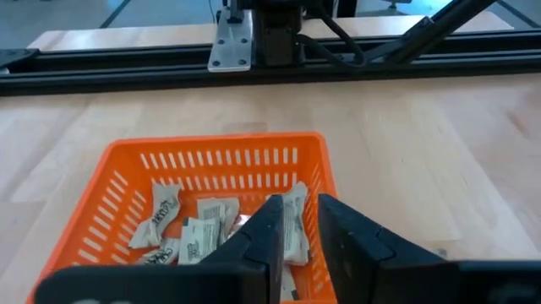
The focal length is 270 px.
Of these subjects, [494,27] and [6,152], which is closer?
[6,152]

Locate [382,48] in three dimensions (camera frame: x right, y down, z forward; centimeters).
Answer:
(12.7, -12.2, 31.4)

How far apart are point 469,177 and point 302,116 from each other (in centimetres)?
15.7

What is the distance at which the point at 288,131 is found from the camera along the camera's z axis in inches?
10.74

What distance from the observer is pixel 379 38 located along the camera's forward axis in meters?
0.348

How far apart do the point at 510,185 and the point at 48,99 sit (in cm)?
48.2

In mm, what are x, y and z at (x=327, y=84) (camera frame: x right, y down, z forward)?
(64, -81, 320)

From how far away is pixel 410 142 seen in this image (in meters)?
0.256

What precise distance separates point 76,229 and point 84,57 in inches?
11.89

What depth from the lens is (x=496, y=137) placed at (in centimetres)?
25.5

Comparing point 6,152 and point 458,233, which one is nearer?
point 458,233

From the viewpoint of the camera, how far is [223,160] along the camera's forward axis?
19.8cm

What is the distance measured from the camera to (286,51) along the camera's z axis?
305 millimetres

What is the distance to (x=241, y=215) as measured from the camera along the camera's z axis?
0.209m

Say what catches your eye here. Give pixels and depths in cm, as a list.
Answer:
- orange tray (127, 182): 19.8 cm

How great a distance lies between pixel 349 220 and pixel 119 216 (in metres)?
0.164

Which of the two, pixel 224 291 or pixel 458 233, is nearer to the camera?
pixel 224 291

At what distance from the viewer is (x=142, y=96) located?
32.0 centimetres
